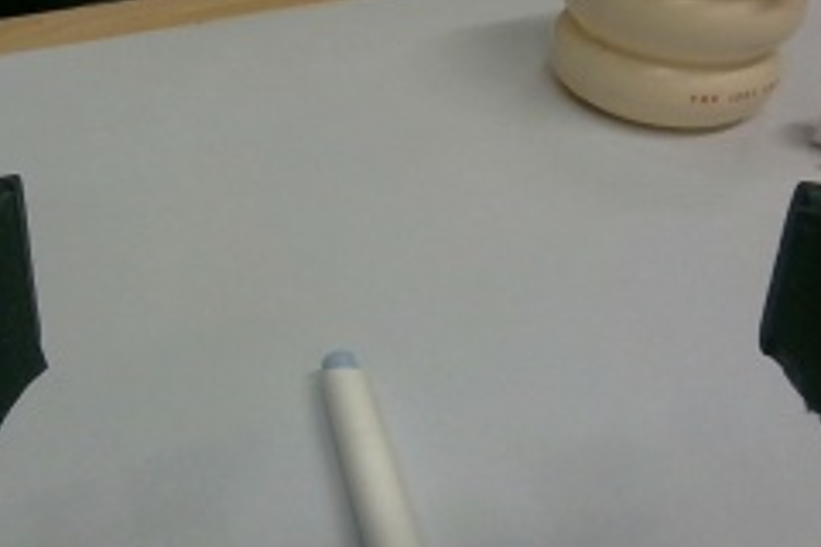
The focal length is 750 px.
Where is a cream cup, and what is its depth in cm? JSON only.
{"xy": [696, 1], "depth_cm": 29.4}
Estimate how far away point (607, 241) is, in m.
0.271
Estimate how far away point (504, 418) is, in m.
0.210
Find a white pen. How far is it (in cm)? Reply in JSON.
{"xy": [374, 470], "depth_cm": 19.1}
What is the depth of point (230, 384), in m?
0.219
